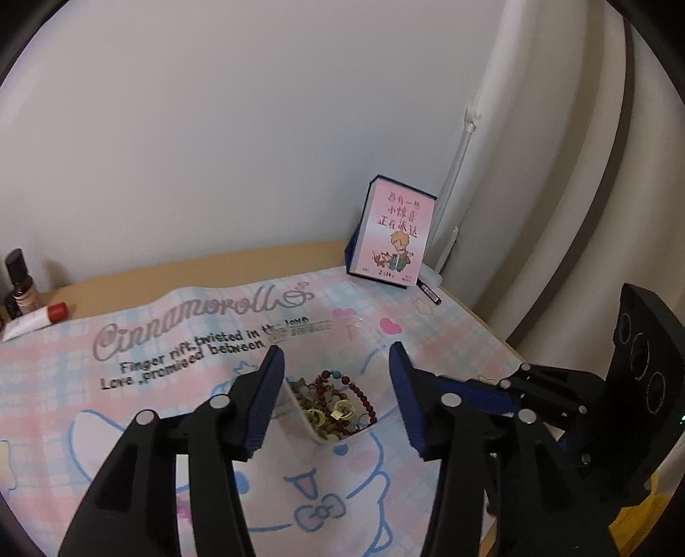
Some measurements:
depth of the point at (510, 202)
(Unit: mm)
It's roughly 493 millimetres from the lens.
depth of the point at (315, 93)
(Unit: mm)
It's roughly 301 millimetres from the lens.
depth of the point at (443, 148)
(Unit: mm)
It's roughly 551 millimetres from the lens.
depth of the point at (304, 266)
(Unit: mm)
It's roughly 402 millimetres from the lens.
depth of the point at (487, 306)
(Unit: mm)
It's roughly 582 millimetres from the lens.
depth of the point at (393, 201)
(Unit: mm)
It's roughly 375 millimetres from the lens.
